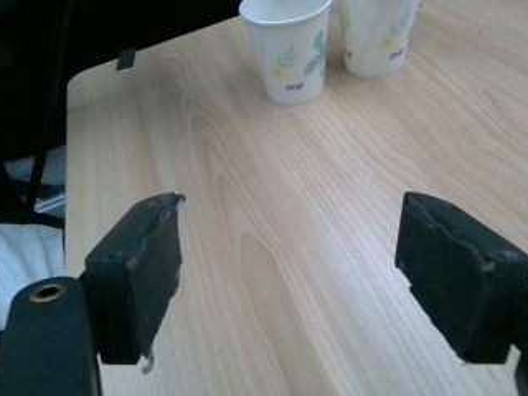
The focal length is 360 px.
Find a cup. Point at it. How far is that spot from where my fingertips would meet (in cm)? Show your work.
Where the fingertips would meet: at (288, 218), depth ≈ 11.2 cm
Cup: at (375, 20), depth ≈ 28.0 cm
Forward = object depth - fingertip depth = 28.0 - 11.2 = 16.8 cm
Right of the fingertips ≈ 8.2 cm
Down from the fingertips ≈ -14.6 cm
Straight-line distance = √(forward² + right² + down²) = √(16.8² + 8.2² + (-14.6)²) = 23.7 cm
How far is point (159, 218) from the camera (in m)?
0.09
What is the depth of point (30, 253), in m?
0.28
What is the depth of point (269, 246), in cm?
23.1
